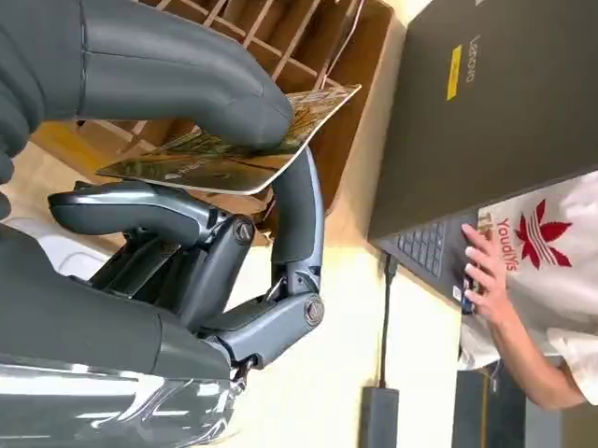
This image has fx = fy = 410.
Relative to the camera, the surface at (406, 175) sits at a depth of 0.45 metres.
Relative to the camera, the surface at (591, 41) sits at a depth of 0.30 metres.
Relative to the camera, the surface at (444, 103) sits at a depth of 0.44 metres.
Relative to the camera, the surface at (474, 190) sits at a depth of 0.35 metres.
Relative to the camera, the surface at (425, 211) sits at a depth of 0.40 metres.
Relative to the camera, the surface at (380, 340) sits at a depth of 0.47 metres.
